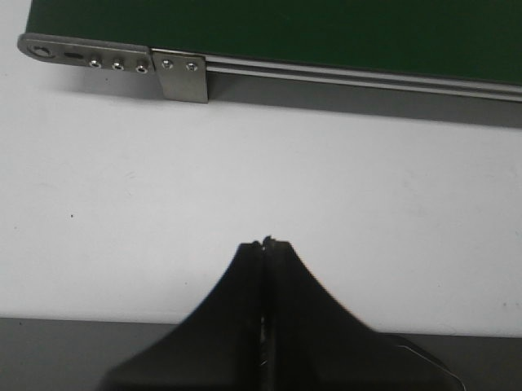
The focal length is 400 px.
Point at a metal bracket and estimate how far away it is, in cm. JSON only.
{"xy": [182, 71], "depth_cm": 27.1}
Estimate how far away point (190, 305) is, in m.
0.285
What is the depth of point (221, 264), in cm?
29.4
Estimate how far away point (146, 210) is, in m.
0.298
